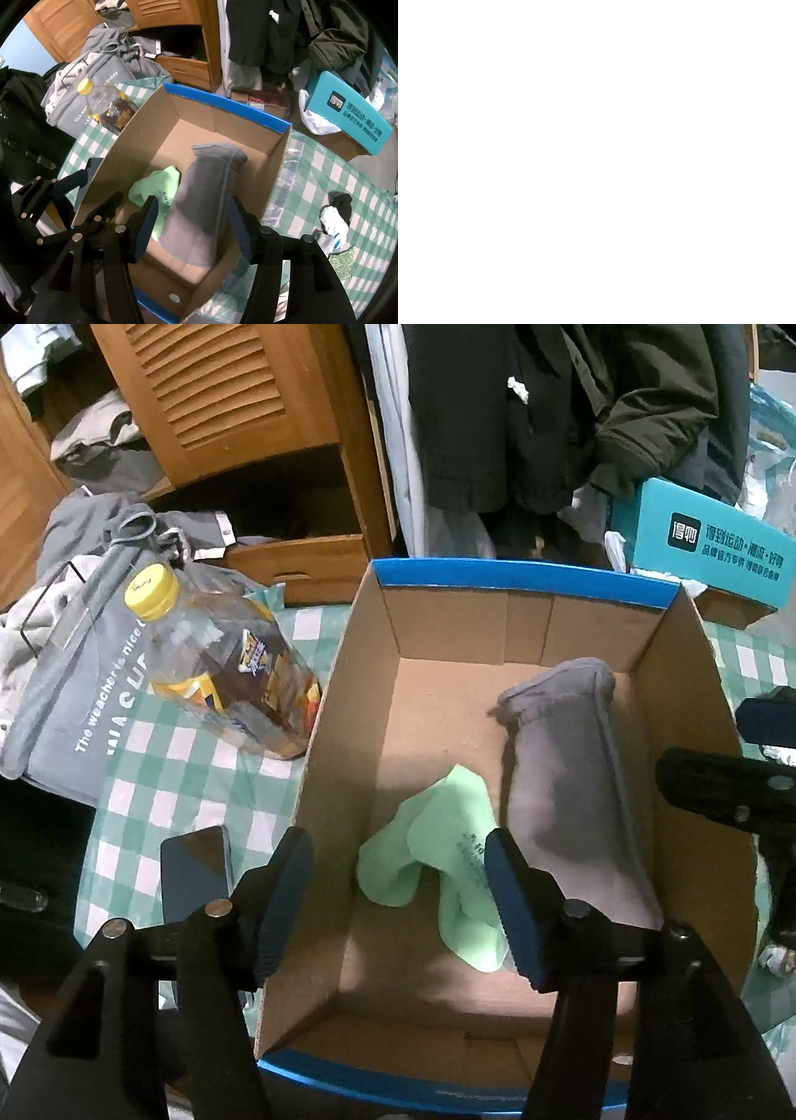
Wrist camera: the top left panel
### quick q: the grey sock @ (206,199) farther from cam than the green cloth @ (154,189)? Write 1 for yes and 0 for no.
0

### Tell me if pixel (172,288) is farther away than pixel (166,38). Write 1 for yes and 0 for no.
0

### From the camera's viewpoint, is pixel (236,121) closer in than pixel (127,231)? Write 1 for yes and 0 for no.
0

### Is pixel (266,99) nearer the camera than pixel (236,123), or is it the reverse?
pixel (236,123)

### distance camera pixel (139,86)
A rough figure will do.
42 centimeters

